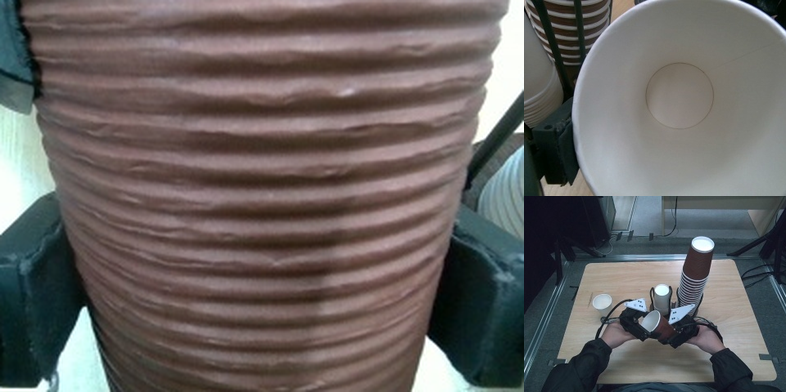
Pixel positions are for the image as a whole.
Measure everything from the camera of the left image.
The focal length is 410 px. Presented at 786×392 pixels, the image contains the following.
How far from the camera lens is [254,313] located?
55mm

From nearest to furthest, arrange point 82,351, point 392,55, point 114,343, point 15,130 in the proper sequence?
point 392,55 < point 114,343 < point 82,351 < point 15,130

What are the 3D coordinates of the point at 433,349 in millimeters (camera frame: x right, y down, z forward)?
(69, 62, 179)

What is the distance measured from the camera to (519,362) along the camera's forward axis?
7.4 centimetres

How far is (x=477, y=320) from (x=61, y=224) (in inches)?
2.86

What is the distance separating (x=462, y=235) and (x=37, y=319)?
0.242 feet

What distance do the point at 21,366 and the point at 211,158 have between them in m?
0.049

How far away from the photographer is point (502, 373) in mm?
74

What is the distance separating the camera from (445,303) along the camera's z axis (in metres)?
0.081

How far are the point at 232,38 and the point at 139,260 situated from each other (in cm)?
3.1

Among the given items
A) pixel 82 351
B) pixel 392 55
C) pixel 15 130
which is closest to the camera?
pixel 392 55

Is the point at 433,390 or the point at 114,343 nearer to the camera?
the point at 114,343

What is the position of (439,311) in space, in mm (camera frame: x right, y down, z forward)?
(33, 22, 82)

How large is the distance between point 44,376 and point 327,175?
57 millimetres

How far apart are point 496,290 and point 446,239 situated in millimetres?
10

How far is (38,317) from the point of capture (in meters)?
0.063

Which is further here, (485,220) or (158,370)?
(485,220)

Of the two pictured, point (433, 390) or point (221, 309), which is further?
point (433, 390)

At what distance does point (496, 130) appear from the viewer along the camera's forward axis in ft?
0.562

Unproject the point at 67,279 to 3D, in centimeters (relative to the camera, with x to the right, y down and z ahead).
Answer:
(-3.6, 1.5, 7.2)

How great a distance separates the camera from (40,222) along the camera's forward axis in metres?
0.070

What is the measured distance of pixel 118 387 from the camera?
7.2 cm

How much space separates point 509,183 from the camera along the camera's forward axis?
0.579 ft
